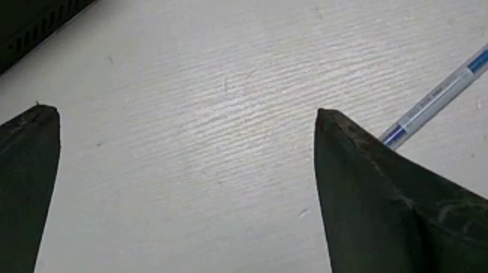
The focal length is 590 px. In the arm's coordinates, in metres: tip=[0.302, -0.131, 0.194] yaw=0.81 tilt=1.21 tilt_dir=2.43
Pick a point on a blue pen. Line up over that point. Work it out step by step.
Blue pen: pixel (461, 77)
Where the gripper would land: (246, 191)
Error right in the image: about 0.120 m
Error up in the image: about 0.059 m
Image right, in the arm's axes = (cos(yaw), sin(yaw)) = (cos(0.81), sin(0.81)) = (0.689, 0.724)
Image up, in the arm's axes = (-sin(yaw), cos(yaw)) = (-0.724, 0.689)
Move = error right * image right + error up * image up = 0.120 * (0.689, 0.724) + 0.059 * (-0.724, 0.689) = (0.040, 0.128) m
Goal = tip + move = (0.302, -0.131) + (0.040, 0.128) = (0.342, -0.003) m
Length of the move = sqrt(0.040^2 + 0.128^2) = 0.134 m
Already lined up (within 0.02 m)? 0.134 >= 0.02, so no
